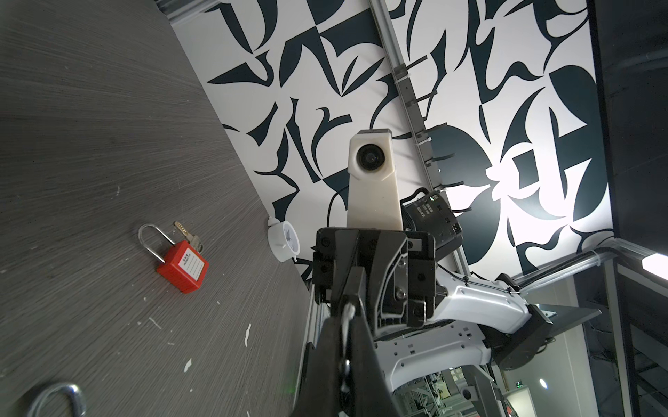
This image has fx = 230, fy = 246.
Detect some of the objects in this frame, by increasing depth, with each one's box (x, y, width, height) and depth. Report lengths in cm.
1. red padlock: [138, 224, 71, 70], 26.8 cm
2. brass key: [174, 221, 29, 33], 32.5 cm
3. white tape roll: [268, 218, 32, 44], 54.3 cm

